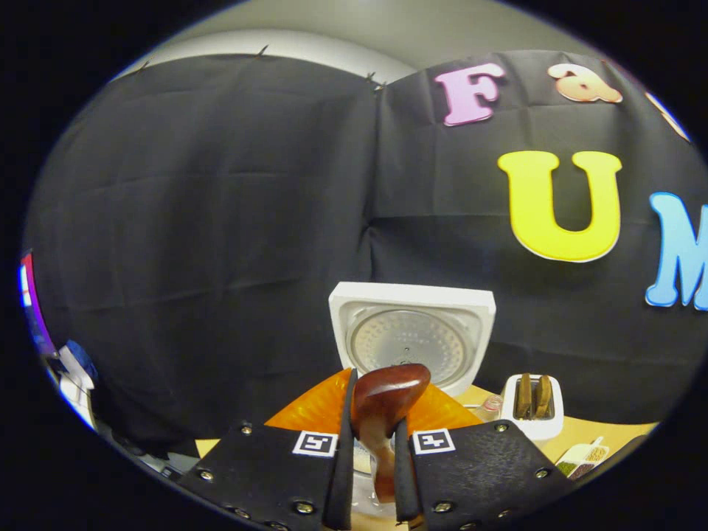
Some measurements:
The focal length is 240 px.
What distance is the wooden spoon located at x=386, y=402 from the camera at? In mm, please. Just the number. 76
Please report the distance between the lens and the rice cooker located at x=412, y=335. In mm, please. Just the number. 329
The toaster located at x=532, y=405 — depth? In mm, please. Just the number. 255
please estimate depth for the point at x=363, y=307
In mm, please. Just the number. 338
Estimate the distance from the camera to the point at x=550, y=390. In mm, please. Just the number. 256
